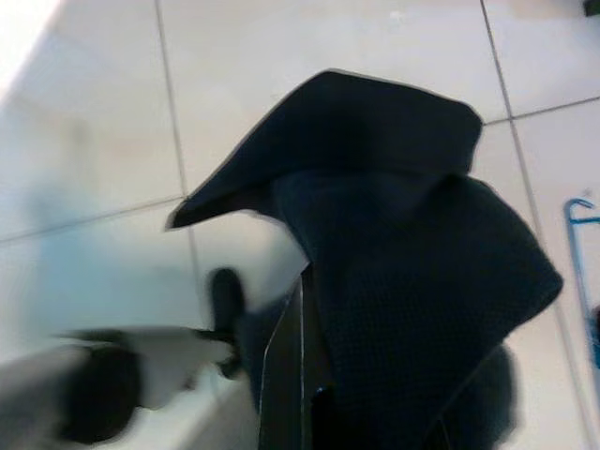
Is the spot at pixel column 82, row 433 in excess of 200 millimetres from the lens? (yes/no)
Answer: yes
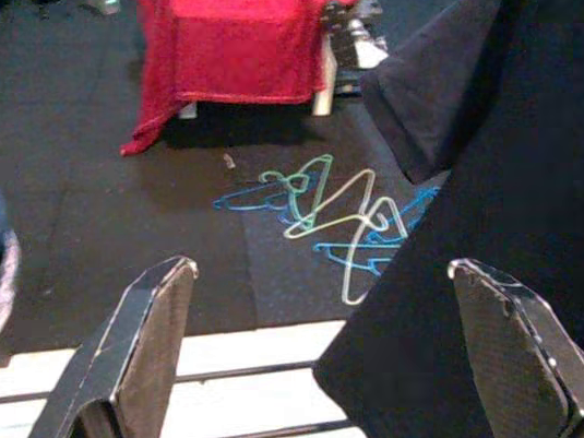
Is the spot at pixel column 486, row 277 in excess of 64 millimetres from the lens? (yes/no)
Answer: yes
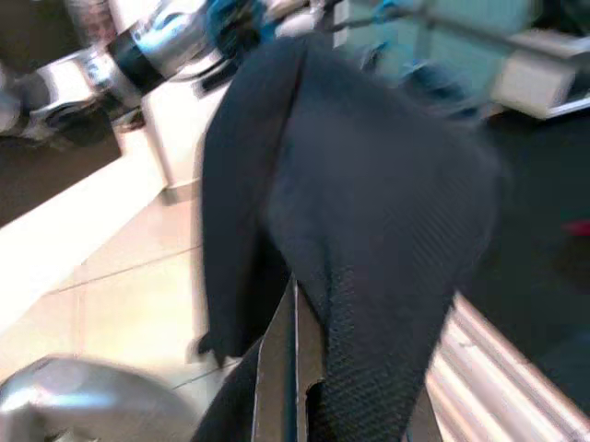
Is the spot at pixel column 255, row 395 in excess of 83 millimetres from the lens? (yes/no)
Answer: no
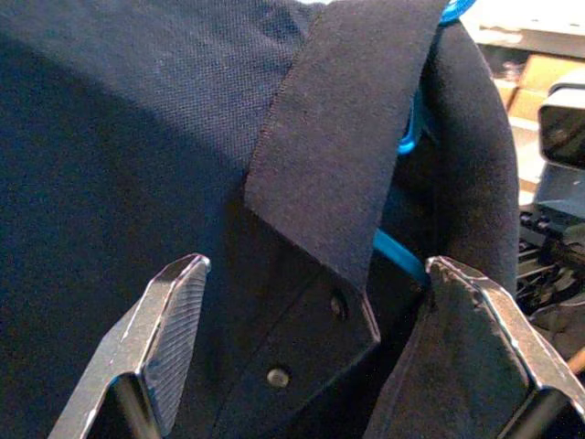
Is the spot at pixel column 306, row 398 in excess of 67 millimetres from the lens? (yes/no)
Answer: yes
